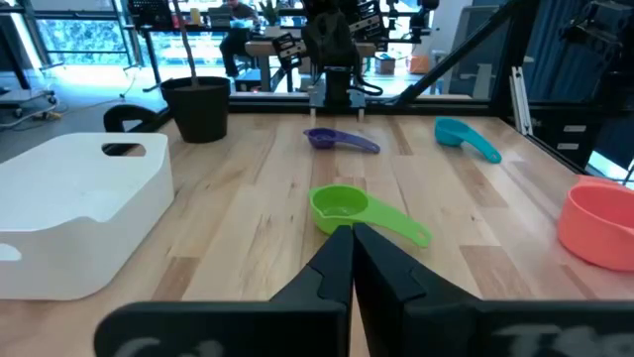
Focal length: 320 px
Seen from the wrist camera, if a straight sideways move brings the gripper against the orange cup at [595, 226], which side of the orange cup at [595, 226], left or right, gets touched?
left
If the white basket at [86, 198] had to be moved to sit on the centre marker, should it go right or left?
right
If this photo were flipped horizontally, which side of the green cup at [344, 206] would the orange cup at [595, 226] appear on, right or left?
left
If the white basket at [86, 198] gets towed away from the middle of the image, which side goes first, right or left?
left
